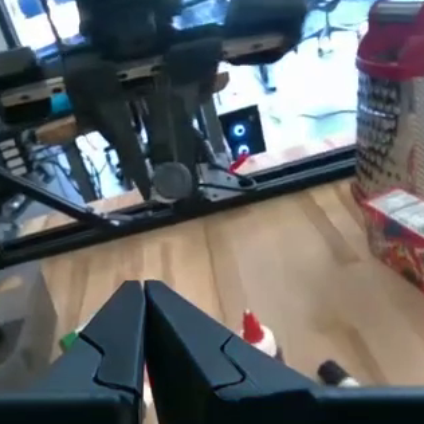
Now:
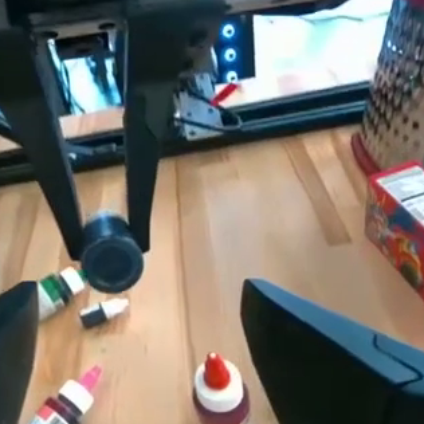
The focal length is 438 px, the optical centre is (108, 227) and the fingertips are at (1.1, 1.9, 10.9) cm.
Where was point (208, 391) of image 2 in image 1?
[249, 342]
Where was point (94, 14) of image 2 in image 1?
[148, 61]
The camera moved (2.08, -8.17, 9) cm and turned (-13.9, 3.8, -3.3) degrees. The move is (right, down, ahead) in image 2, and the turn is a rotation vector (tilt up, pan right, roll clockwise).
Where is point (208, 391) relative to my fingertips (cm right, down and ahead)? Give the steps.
Same point in image 1: (249, 342)
Lens distortion: small
Corrected for the turn = (249, 342) rotated by (13.9, -3.8, 3.3) degrees = (210, 239)
Disparity in y = 239 - 391 = -152 px
Pixels from centre = 239 - 227 = 12 px
Depth = (focal length * move down - pixels from centre * move ahead) / disparity = (438 * (-8.17) - 12 * 9) / (-152) = (-3578.46 - 108) / (-152) = -3686.46 / (-152) = 24.3 cm
Right of the camera = (x - centre x) * depth / focal length = (208 - 108) * 24.3 / 438 = 5.5 cm
Down from the camera = (y - centre y) * depth / focal length = (391 - 227) * 24.3 / 438 = 9.1 cm
From the fingertips = (right, down, depth) - fingertips = (5.5, 9.1, 24.3) - (1.1, 1.9, 10.9) = (4.4, 7.2, 13.4) cm
Would the fingertips close on that exact spot? no
